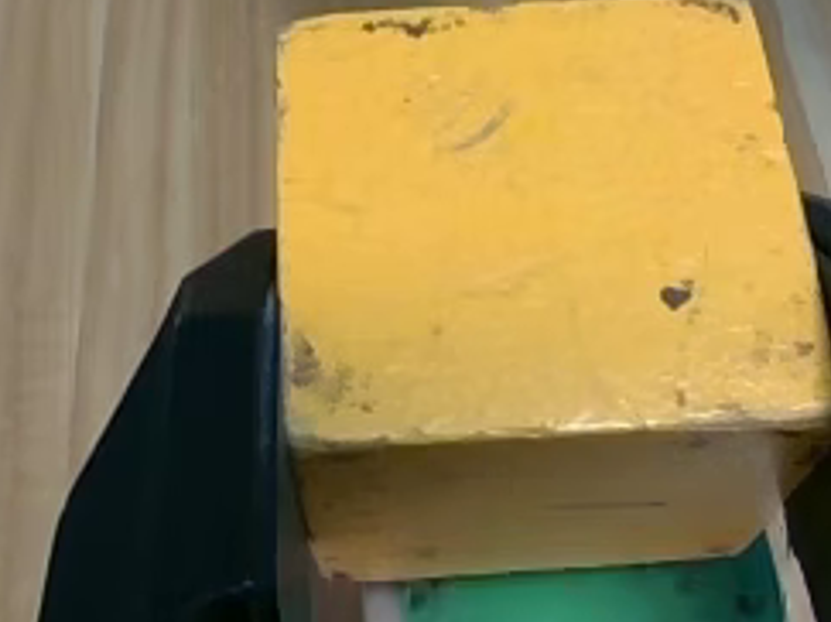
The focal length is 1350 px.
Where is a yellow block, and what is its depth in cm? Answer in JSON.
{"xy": [562, 350], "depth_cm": 9.9}
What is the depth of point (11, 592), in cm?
21.9
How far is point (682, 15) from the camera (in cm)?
11.3
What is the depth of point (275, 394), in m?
0.099
